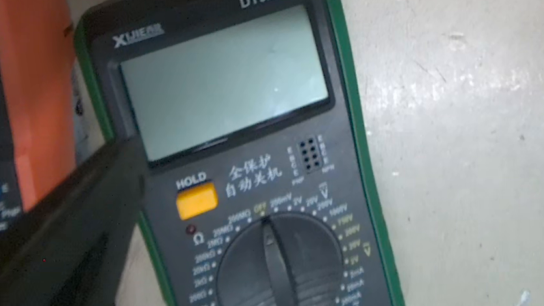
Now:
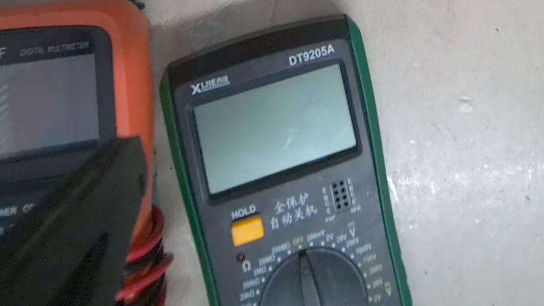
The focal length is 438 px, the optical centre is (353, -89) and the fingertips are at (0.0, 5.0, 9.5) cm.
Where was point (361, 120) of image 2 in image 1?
[333, 68]
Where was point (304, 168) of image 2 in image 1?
[265, 127]
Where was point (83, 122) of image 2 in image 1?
out of view
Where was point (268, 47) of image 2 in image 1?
out of view
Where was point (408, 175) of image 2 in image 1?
[389, 121]
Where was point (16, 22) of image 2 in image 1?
out of view
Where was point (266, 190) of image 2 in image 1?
[219, 154]
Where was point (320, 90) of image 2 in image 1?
[282, 35]
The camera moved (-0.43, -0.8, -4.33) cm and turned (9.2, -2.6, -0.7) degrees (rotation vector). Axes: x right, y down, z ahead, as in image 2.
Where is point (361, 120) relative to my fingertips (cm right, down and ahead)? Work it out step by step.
Match in image 1: (333, 68)
Lens distortion: small, but non-square pixels can throw off triangulation
Depth by eye ≈ 18.5 cm
Right of the camera ≈ 0.3 cm
Down from the camera ≈ 8.3 cm
Offset = (right, down, depth) - fingertips = (0.3, 8.3, 18.5) - (0.0, 5.0, 9.5) = (0.3, 3.3, 9.0) cm
Between the fingers? no
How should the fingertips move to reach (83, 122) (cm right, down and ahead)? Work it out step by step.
Match in image 1: out of view, so can't triangulate
Depth by eye ≈ 15.5 cm
Right of the camera ≈ -9.6 cm
Down from the camera ≈ 7.0 cm
Offset = (right, down, depth) - fingertips = (-9.6, 7.0, 15.5) - (0.0, 5.0, 9.5) = (-9.6, 2.0, 6.0) cm
Between the fingers? no
